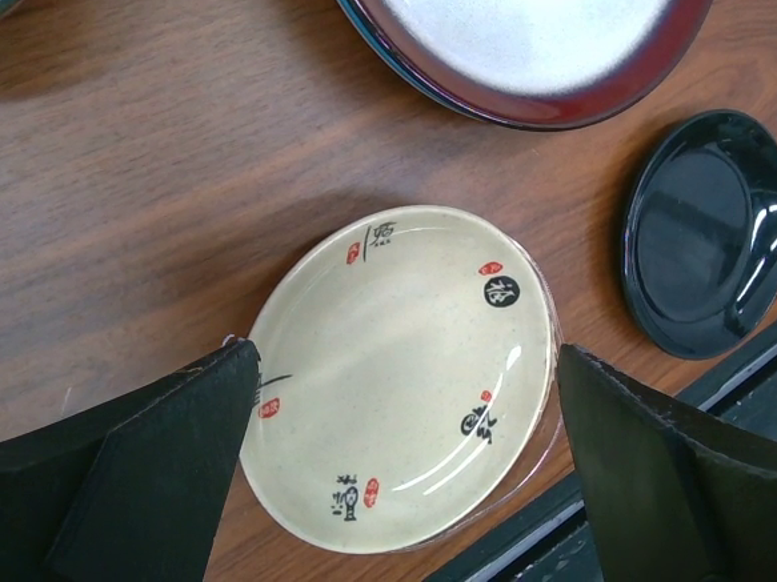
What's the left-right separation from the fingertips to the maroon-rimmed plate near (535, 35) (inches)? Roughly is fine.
Right: 2 inches.

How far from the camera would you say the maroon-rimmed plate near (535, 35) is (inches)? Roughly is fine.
9 inches.

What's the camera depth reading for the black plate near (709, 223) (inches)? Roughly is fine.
13 inches.

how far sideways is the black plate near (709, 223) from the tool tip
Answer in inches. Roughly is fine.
Right: 7 inches.

